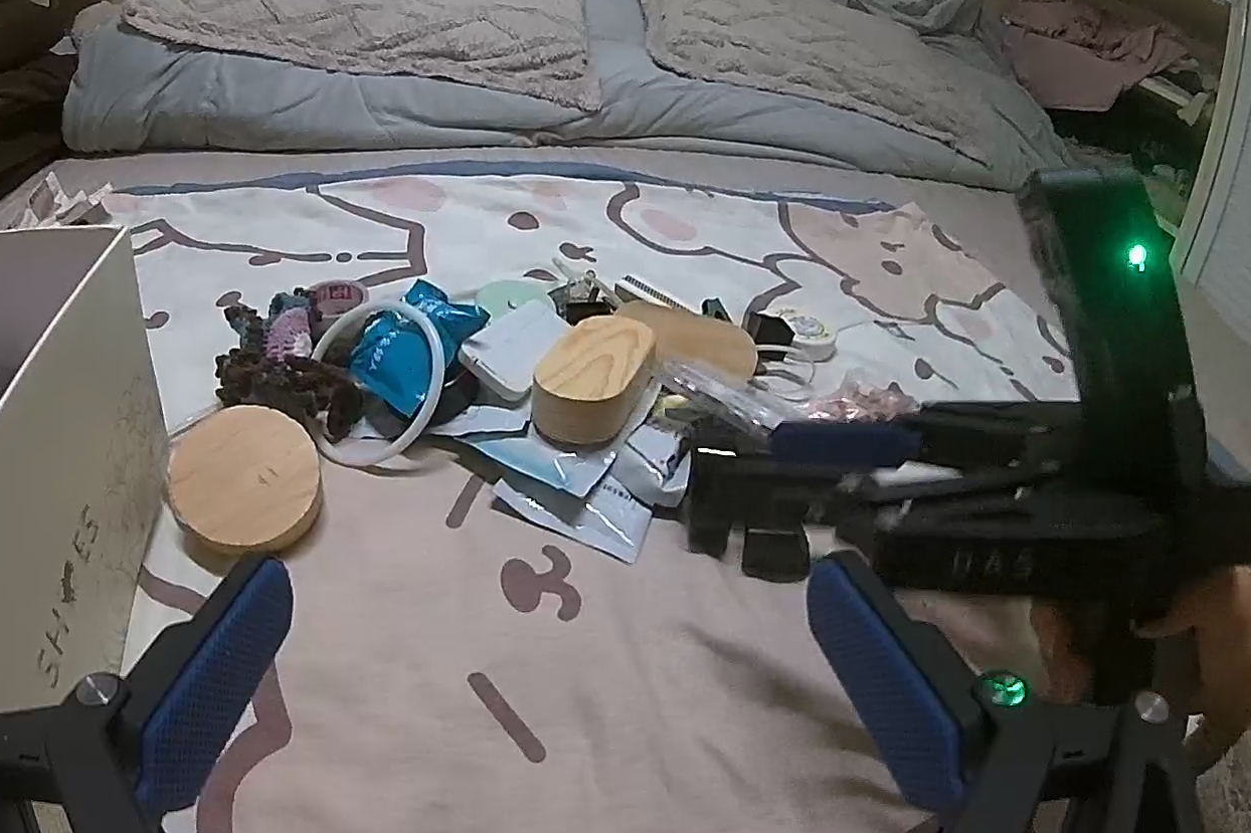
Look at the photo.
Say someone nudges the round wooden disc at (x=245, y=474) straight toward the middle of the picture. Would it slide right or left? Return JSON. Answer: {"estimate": "right"}
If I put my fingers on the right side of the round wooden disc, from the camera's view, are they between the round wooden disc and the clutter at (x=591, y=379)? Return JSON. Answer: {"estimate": "yes"}
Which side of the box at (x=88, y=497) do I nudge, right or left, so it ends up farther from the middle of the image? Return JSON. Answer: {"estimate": "right"}
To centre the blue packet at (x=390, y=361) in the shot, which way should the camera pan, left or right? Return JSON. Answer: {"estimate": "left"}
